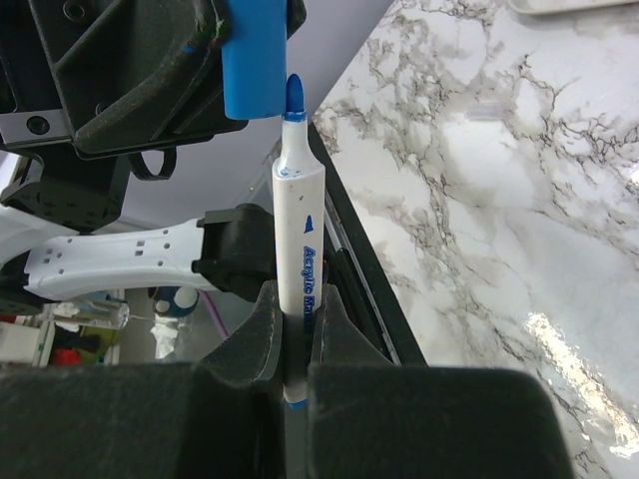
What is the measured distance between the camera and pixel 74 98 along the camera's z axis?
0.377ft

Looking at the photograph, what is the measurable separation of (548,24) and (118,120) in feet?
1.174

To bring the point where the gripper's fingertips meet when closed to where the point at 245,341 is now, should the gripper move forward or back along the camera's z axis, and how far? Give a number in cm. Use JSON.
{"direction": "back", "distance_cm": 6.0}

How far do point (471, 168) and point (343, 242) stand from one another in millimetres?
175

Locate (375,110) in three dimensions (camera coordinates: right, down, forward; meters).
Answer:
(0.065, -0.160, 0.476)

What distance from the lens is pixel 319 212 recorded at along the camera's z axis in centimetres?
9.1

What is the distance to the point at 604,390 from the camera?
230mm

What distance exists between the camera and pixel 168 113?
0.337 feet

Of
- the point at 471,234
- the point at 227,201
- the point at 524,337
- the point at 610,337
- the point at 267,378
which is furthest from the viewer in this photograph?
the point at 227,201

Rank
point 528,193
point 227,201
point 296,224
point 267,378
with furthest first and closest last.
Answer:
point 227,201, point 528,193, point 296,224, point 267,378

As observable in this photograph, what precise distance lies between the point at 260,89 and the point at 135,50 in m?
0.049

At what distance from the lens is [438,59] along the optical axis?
1.355 ft

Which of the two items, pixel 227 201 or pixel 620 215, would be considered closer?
pixel 620 215

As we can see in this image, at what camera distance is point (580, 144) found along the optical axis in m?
0.277

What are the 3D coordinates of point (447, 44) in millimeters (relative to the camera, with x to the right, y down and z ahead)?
(132, -207, 408)

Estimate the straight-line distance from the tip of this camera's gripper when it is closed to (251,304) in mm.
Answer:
453

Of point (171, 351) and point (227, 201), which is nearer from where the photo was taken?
point (227, 201)

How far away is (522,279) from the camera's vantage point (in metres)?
0.285

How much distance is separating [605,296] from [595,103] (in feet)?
0.455

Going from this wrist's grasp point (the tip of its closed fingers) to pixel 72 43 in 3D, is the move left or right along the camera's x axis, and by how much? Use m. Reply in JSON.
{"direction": "left", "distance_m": 0.068}

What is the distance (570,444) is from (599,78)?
0.249 meters

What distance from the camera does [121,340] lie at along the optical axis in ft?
6.636

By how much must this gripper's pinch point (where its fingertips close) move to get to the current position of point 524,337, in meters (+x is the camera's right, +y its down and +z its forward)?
(0.148, 0.048, 0.124)

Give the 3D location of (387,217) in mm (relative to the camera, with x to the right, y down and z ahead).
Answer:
(69, -26, 413)

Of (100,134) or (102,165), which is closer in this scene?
(100,134)

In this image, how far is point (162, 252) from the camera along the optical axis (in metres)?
0.378

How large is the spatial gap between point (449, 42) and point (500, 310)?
0.284 meters
